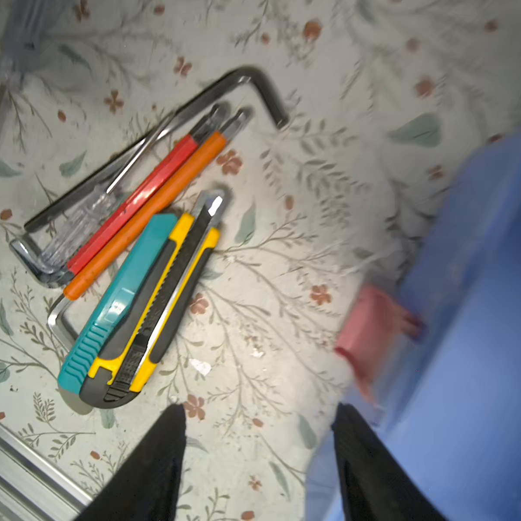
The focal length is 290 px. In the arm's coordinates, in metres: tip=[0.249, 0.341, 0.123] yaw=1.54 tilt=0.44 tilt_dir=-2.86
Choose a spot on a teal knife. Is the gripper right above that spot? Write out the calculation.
Teal knife: at (121, 289)
Going straight down, the gripper lands at: (281, 322)
Gap right in the image ≈ -0.108 m
Gap up in the image ≈ 0.023 m
Image right, in the arm's axes = (cos(yaw), sin(yaw)) = (cos(1.54), sin(1.54)) = (0.031, 1.000)
Image up, in the arm's axes = (-sin(yaw), cos(yaw)) = (-1.000, 0.031)
Move = gap right · image right + gap up · image up = -0.108 · (0.031, 1.000) + 0.023 · (-1.000, 0.031) = (-0.026, -0.107) m
Target = tip + move = (0.249, 0.341) + (-0.026, -0.107) = (0.223, 0.234) m
Distance to move = √((-0.026)² + (-0.107)²) = 0.110 m
Lined up (within 0.02 m)? 0.110 ≥ 0.02, so no
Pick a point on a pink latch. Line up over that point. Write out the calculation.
Pink latch: at (370, 333)
Going straight down, the gripper lands at: (281, 322)
Gap right in the image ≈ 0.055 m
Gap up in the image ≈ 0.002 m
Image right, in the arm's axes = (cos(yaw), sin(yaw)) = (cos(1.54), sin(1.54)) = (0.031, 1.000)
Image up, in the arm's axes = (-sin(yaw), cos(yaw)) = (-1.000, 0.031)
Move = gap right · image right + gap up · image up = 0.055 · (0.031, 1.000) + 0.002 · (-1.000, 0.031) = (0.000, 0.055) m
Target = tip + move = (0.249, 0.341) + (0.000, 0.055) = (0.249, 0.396) m
Distance to move = √(0.000² + 0.055²) = 0.055 m
Lined up before moving (within 0.02 m)? 0.055 ≥ 0.02, so no
